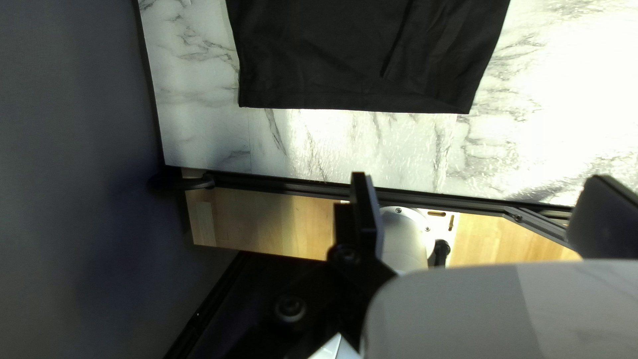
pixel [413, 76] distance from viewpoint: 480 mm
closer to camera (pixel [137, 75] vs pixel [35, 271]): Pixel [35, 271]
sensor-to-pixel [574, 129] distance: 474 mm
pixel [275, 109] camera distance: 546 mm
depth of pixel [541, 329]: 64 mm
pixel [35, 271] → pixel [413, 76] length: 531 mm
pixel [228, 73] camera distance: 536 mm
